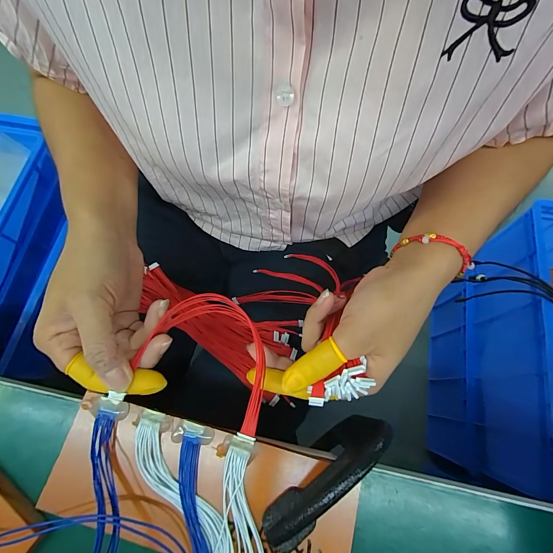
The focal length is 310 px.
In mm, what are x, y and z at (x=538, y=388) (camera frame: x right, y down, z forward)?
(448, 192, 536)

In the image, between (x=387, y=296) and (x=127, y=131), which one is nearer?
(x=387, y=296)

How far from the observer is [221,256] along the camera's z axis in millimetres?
437

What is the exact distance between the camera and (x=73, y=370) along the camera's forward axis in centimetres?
22.0

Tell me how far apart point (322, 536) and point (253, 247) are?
28.2 centimetres

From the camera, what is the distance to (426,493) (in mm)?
210

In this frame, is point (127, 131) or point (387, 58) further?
point (127, 131)

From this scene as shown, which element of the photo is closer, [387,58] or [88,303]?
[387,58]

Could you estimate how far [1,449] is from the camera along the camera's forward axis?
8.83 inches

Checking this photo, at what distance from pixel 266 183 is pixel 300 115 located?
56 mm

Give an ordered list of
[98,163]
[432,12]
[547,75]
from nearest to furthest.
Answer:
1. [432,12]
2. [547,75]
3. [98,163]

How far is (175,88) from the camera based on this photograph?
0.206m

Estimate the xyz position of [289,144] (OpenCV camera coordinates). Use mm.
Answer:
(9, -94, 222)

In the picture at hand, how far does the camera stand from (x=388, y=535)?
0.670ft

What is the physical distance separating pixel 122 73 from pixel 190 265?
0.787 ft

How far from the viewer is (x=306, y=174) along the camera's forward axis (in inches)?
9.27

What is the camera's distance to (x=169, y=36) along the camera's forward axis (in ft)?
0.605

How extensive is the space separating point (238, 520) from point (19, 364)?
527 mm

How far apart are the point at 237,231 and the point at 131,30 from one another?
20.1 cm

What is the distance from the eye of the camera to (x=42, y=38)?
247 mm

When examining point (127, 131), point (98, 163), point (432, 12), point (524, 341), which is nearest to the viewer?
point (432, 12)

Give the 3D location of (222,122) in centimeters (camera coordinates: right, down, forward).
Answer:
(-3.8, -10.8, 21.9)

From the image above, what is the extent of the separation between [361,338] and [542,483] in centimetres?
51.3
